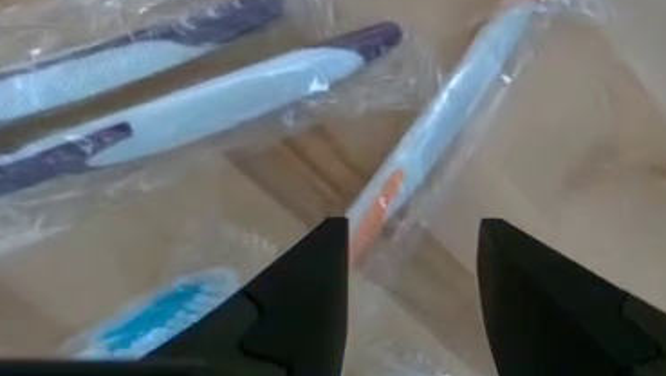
Query: Is the orange-accented brush at pixel <444, 122> less than 2 inches away from where the picture was taken? Yes or no?
Result: no
Query: closest to cam between point <369, 326> and point <260, 13>?
Result: point <260, 13>
Query: What's the z-distance of point <522, 158> from the camera? Use inches.
Result: 5.9 inches
Query: What's the spatial distance between point <213, 324> and the orange-accented brush at pixel <444, 122>? Use inches.
Result: 3.5 inches
